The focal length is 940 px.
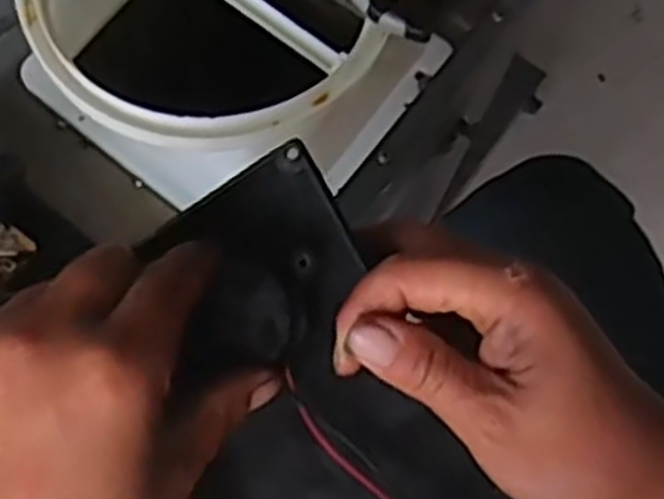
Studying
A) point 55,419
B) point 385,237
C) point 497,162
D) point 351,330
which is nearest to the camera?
point 55,419

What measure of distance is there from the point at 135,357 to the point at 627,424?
14.5 cm

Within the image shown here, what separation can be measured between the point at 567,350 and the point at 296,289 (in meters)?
0.093

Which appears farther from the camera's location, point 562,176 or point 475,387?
point 562,176

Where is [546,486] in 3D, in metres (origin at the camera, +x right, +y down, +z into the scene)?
(0.064, 0.071, 0.288)

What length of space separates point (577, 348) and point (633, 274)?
33.1 centimetres

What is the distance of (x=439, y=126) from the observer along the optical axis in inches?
21.21

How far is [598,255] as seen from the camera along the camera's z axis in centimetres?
59.4

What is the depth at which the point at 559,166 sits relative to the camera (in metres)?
0.607

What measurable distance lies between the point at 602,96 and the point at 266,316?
89.7cm

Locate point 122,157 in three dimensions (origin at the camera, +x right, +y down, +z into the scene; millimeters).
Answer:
(-124, -54, 546)

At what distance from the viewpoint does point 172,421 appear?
27.3 centimetres

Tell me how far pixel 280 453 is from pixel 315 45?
228mm

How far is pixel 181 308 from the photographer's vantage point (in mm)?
278

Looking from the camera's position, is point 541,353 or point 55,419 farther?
point 541,353

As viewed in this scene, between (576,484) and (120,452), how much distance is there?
0.136 meters

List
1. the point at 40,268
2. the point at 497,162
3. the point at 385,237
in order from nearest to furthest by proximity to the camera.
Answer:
the point at 385,237, the point at 40,268, the point at 497,162

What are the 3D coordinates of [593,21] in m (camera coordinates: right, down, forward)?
(0.313, -0.273, 1.131)

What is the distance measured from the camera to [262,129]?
0.468m

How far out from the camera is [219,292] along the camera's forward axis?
12.24 inches

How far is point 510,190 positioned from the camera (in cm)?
59.9

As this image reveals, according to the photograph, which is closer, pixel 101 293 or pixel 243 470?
pixel 101 293

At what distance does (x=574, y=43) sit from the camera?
112.3 cm
